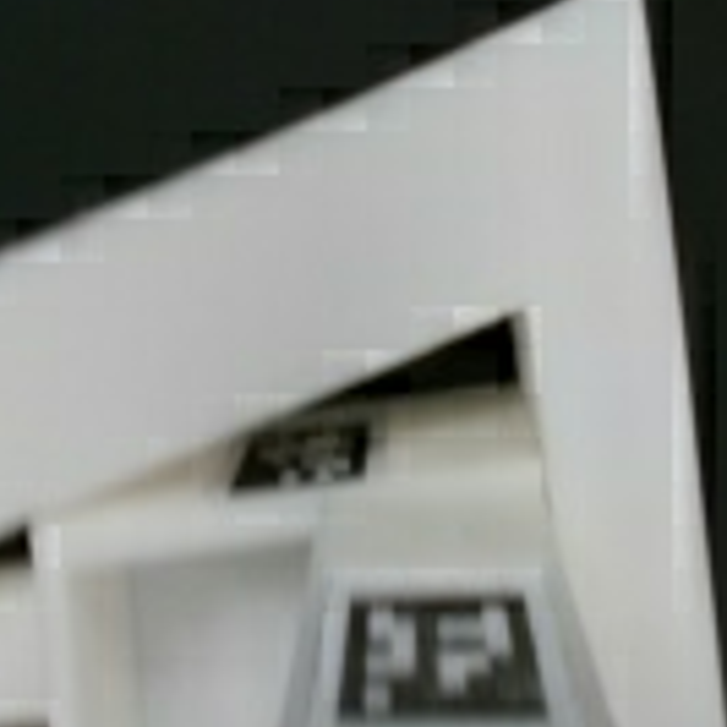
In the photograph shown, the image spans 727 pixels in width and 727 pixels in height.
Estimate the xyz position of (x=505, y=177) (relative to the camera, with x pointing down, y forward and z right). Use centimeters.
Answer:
(-1.4, 11.4, 1.9)

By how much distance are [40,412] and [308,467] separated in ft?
0.121

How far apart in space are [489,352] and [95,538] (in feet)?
0.211

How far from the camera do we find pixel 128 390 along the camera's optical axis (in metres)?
0.121

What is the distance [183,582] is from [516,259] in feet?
0.230

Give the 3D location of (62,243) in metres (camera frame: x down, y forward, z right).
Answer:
(-0.009, 0.119, -0.040)

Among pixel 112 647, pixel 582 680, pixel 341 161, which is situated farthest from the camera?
pixel 112 647

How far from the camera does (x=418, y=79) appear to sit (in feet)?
0.374

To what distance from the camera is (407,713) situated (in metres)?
0.081

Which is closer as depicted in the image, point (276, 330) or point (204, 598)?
point (276, 330)

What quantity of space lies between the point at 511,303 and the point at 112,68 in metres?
0.070

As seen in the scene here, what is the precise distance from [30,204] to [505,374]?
0.264ft

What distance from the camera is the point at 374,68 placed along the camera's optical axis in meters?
0.142

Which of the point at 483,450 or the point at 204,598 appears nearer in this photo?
the point at 483,450

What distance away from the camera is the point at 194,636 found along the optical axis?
0.504ft

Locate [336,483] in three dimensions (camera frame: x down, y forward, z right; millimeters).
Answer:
(10, 122, -4)

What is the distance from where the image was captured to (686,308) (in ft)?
0.471

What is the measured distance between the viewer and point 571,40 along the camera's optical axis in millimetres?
112

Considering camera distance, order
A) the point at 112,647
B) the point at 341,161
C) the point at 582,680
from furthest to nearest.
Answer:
the point at 112,647, the point at 341,161, the point at 582,680

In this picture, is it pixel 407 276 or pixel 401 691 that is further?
pixel 407 276

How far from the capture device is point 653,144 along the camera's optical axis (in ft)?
0.369

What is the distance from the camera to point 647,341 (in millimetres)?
116
